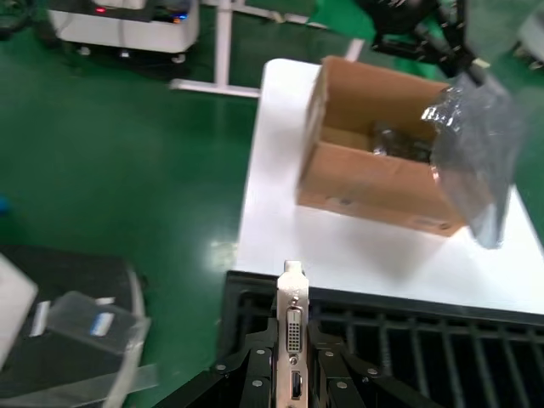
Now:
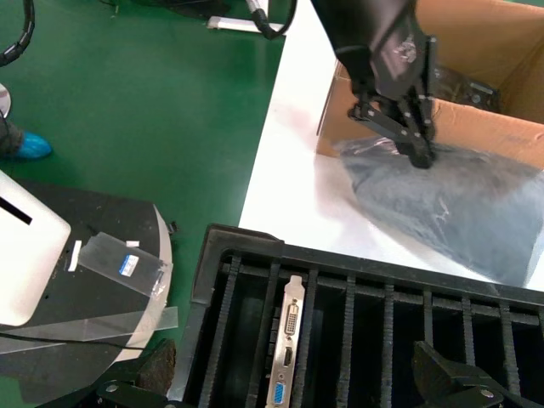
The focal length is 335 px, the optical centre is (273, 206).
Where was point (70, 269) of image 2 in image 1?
[35, 333]
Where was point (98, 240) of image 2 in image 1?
[67, 299]
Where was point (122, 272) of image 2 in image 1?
[94, 332]
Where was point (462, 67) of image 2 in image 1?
[408, 130]
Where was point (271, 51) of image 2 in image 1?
[230, 110]
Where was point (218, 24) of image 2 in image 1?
[180, 85]
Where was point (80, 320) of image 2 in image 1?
[44, 391]
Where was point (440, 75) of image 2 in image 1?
[392, 135]
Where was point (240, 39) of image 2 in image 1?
[201, 99]
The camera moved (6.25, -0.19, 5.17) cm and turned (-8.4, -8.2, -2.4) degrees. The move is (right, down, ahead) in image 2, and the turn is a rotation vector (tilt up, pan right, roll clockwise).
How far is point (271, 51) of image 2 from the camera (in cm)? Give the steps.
Match in image 1: (230, 110)
Lens distortion: small
Without the rotation = (230, 110) rotated by (8.4, 8.2, 2.4) degrees = (283, 54)
Disparity in x = 283 - 271 = 12 px
Pixels from centre = 283 - 273 = 10 px
Depth = (focal length * move right - pixels from centre * move ahead) / disparity = (335 * 6.25 - 10 * 5.17) / 12 = (2093.75 - 51.7) / 12 = 2042.05 / 12 = 170.2 cm
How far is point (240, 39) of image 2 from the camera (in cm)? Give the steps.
Match in image 1: (201, 99)
Lens distortion: small
Without the rotation = (201, 99) rotated by (8.4, 8.2, 2.4) degrees = (253, 42)
Disparity in x = 253 - 240 = 13 px
Pixels from centre = 253 - 273 = -20 px
Depth = (focal length * move right - pixels from centre * move ahead) / disparity = (335 * 6.25 - (-20) * 5.17) / 13 = (2093.75 - (-103.4)) / 13 = 2197.15 / 13 = 169.0 cm
